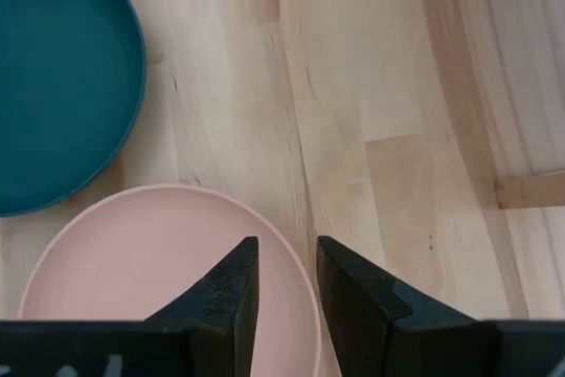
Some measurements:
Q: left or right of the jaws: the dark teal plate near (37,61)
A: left
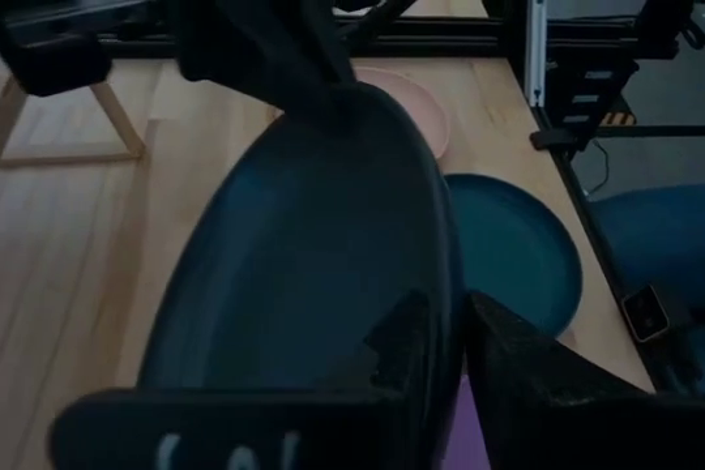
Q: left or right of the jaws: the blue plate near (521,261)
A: right
